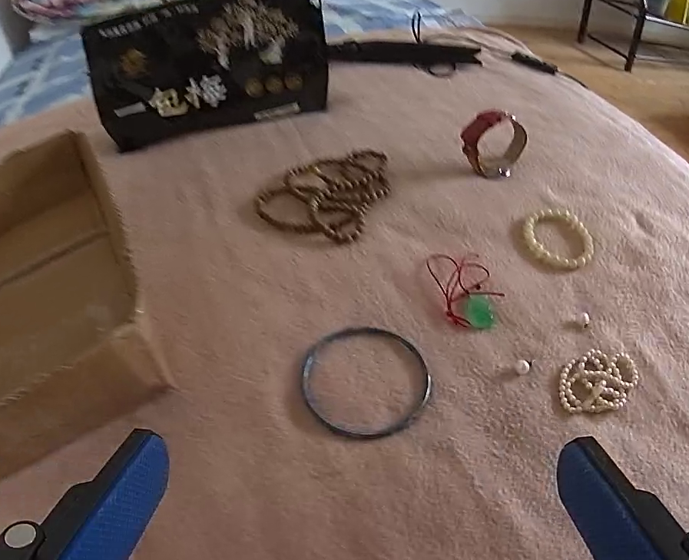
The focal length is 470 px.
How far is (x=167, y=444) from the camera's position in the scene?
0.232 meters

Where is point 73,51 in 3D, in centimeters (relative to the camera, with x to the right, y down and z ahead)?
(-58.2, -49.6, 80.9)

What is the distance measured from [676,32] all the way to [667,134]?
1455 mm

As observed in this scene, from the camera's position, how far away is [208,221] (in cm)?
35.6

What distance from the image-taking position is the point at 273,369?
0.264m

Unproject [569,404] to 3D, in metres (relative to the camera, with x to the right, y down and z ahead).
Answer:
(0.130, 0.071, 0.245)

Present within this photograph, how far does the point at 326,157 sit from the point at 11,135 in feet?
1.463

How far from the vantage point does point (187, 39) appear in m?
0.396

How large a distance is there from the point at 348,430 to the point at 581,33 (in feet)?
7.177

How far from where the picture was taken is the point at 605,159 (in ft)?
1.397

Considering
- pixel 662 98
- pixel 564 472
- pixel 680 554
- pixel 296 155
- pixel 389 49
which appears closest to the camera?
pixel 680 554

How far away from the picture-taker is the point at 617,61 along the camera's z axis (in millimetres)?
1646

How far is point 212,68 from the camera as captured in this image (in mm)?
422

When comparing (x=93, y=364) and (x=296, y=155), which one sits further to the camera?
(x=296, y=155)

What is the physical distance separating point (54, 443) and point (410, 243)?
10.51 inches

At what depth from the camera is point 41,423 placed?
0.199 meters

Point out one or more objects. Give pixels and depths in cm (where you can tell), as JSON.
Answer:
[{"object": "black printed bag", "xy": [210, 61], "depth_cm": 41.6}, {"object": "dark metal bangle", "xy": [366, 383]}, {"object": "cream bead bracelet", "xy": [558, 239]}, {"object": "empty cardboard box", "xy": [26, 310], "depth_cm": 29.0}, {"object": "red-strapped watch", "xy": [495, 143]}, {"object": "pearl necklace", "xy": [598, 383]}]

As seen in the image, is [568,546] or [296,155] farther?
[296,155]
